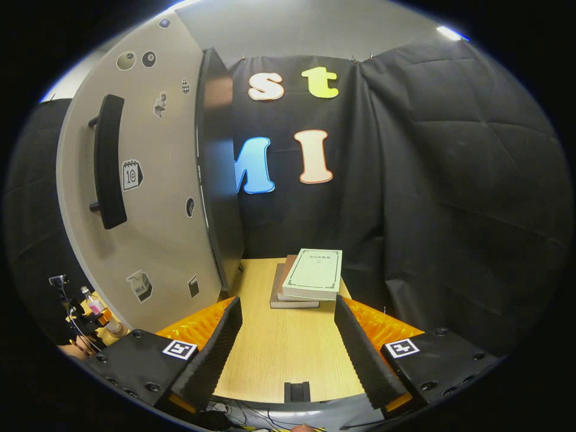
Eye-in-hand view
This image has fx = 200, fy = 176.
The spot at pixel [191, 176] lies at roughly 34.6 cm from the camera.
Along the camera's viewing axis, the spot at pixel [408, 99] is 57.1 cm out.
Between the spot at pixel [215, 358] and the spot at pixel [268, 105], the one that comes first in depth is the spot at pixel [215, 358].
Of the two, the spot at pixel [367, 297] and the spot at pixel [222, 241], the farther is the spot at pixel [367, 297].
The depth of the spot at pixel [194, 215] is 36.3 cm.
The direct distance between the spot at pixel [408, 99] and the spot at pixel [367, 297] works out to 111.8 cm.
